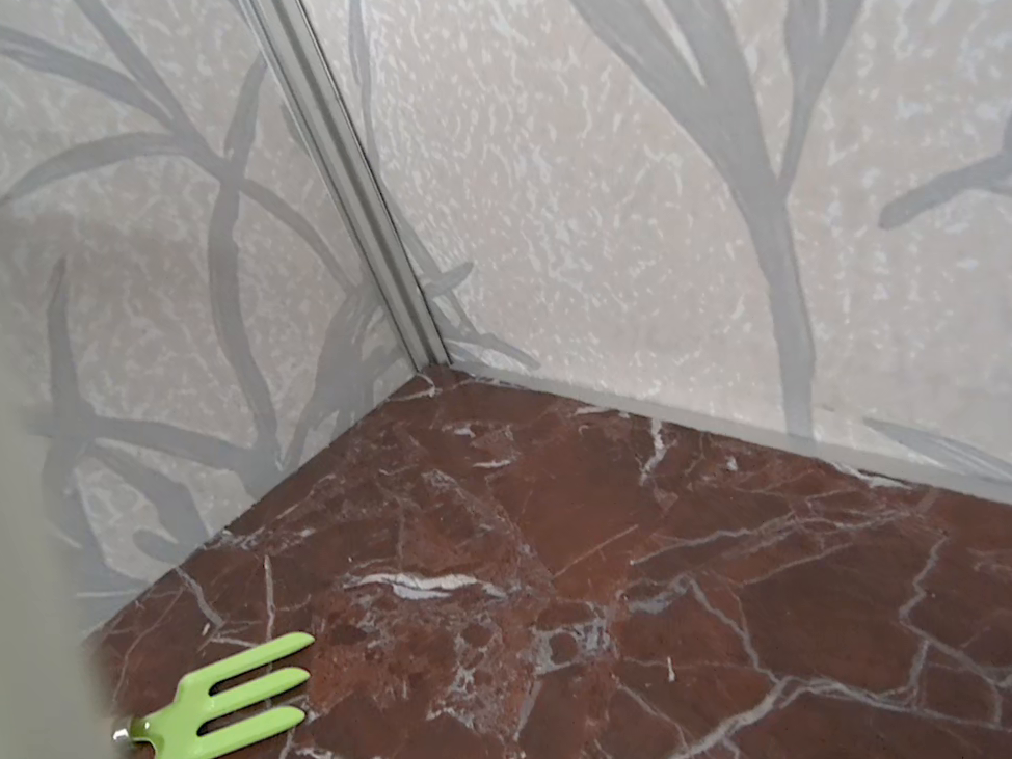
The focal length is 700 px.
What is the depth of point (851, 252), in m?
0.376
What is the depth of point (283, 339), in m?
0.631
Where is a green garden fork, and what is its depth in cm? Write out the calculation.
Location: (167, 728)
Opposite edges: (133, 743), (308, 674)
Size in pixels = √((308 − 133)² + (743 − 674)²) = 188 px
Physical size ≈ 10.7 cm
Depth = focal length × physical size ÷ size in pixels = 700 × 10.7 ÷ 188 = 39.8 cm
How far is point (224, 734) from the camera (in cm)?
38.9
